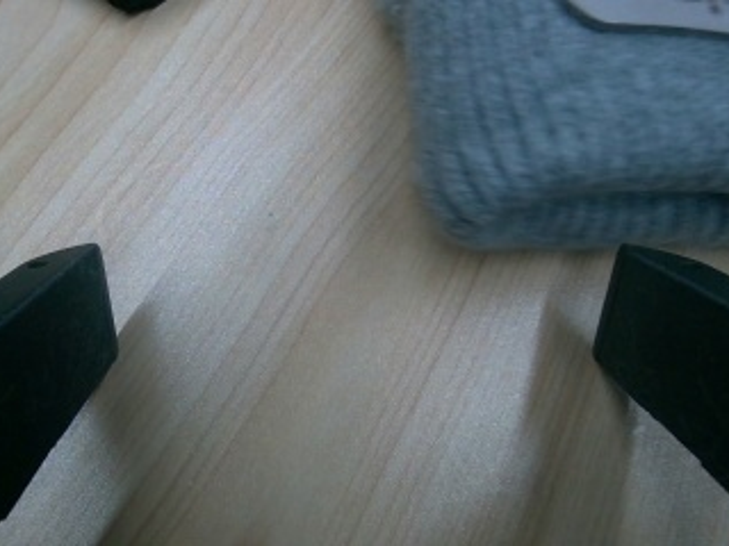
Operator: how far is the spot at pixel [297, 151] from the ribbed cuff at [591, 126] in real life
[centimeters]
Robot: Roughly 5.9 centimeters in a straight line.
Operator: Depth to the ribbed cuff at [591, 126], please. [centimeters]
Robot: It's about 8.3 centimeters away.
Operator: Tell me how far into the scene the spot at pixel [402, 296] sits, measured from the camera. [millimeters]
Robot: Maybe 101 millimeters.
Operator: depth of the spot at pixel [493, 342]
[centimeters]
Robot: It's 9.9 centimeters away.
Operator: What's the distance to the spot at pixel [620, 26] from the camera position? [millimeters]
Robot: I'd say 87 millimeters.
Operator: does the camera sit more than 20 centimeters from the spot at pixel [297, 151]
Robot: nope
